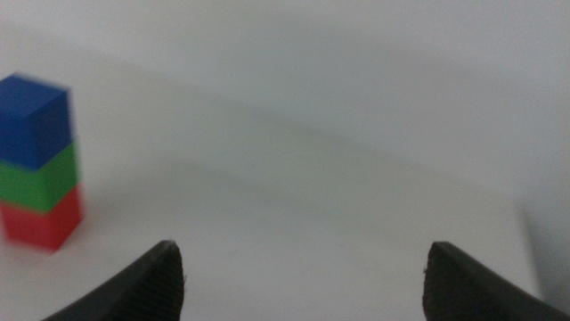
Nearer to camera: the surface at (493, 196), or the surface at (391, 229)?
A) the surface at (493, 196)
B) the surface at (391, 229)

B

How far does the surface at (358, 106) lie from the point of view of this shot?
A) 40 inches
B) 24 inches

B

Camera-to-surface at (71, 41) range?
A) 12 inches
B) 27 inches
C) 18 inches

B

